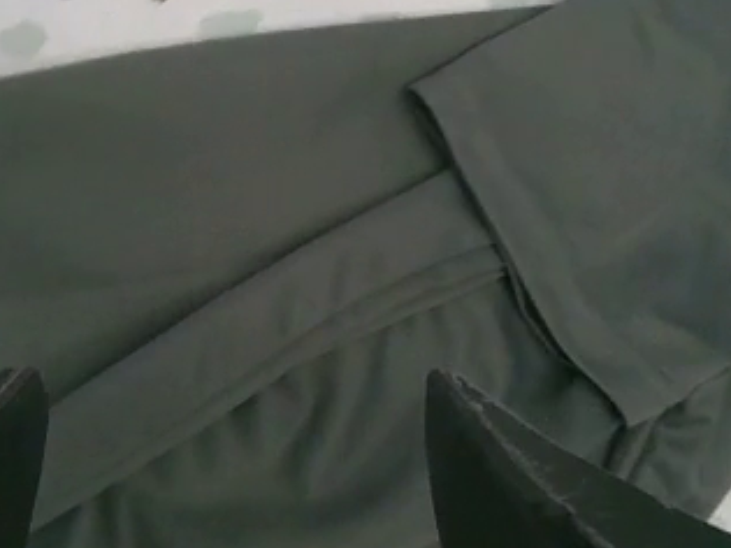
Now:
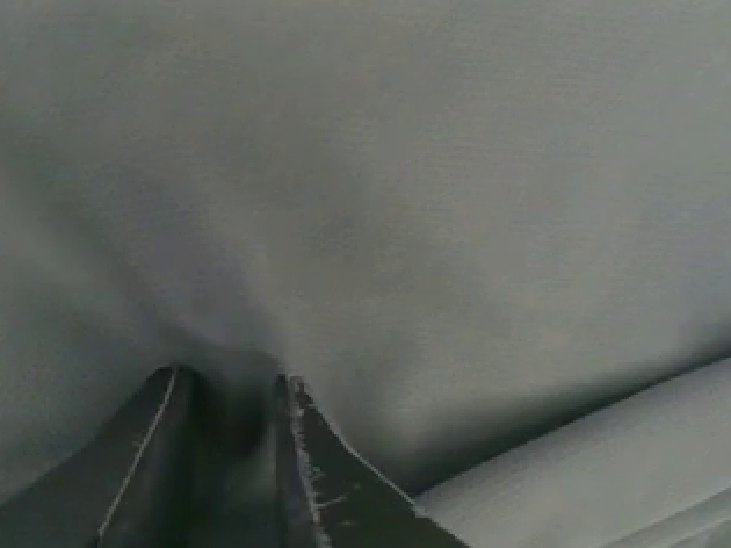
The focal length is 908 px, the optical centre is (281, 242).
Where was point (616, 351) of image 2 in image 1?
[200, 293]
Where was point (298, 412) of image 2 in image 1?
on the gripper
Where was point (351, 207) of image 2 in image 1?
[0, 244]
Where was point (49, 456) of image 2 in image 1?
out of view
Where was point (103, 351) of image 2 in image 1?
out of view
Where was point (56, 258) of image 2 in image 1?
out of view
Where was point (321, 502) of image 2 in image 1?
on the gripper
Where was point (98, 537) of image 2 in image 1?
on the gripper
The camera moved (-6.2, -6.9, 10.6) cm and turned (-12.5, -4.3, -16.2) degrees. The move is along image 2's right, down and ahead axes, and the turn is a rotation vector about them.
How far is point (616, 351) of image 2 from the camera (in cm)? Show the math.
Match in image 1: (200, 293)
Lens distortion: small
Corrected for the turn = (200, 293) rotated by (12.5, 4.3, 16.2) degrees = (284, 81)
Shift in x = 284 - 616 = -332 px
Pixels from centre = 284 - 281 = 3 px
Depth = (focal length * move right - pixels from centre * move ahead) / shift = (908 * (-6.2) - 3 * 10.6) / (-332) = (-5629.6 - 31.8) / (-332) = -5661.4 / (-332) = 17.1 cm
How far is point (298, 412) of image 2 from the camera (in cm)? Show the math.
Match in image 1: it moves with the camera, so can't triangulate
Depth ~ 12.3 cm
